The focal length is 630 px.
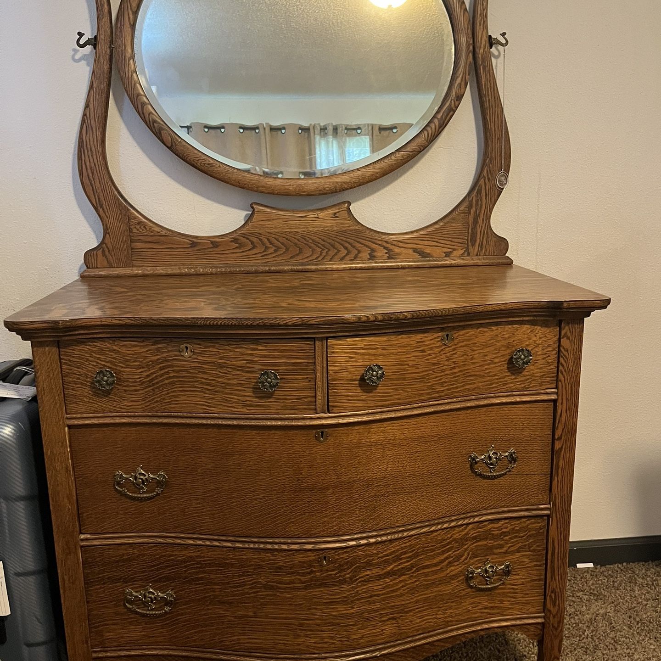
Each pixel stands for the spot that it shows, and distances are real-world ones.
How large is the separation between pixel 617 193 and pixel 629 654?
1.28 m

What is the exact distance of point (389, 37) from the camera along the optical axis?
1611mm

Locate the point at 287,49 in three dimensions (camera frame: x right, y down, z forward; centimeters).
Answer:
(-11, -71, 159)

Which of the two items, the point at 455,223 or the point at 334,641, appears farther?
the point at 455,223

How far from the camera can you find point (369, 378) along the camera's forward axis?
47.7 inches

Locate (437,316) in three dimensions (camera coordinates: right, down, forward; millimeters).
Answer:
(203, -26, 1203)

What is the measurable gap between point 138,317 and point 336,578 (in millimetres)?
663

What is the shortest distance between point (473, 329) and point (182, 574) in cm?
79

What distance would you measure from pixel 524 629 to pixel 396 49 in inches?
57.1

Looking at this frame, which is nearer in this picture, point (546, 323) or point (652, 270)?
point (546, 323)

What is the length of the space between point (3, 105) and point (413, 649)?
1644 mm

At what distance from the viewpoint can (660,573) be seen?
2.05 meters

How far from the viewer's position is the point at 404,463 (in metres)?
1.29

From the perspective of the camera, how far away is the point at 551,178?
180 cm

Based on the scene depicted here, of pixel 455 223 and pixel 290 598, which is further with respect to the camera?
pixel 455 223

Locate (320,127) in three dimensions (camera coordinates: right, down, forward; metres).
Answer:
(-0.03, -0.53, 1.64)

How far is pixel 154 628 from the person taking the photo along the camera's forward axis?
4.45 feet

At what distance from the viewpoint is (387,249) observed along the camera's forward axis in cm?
170

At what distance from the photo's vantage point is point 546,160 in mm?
1784

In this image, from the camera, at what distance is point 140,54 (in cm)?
156

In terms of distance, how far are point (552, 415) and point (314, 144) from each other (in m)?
0.89
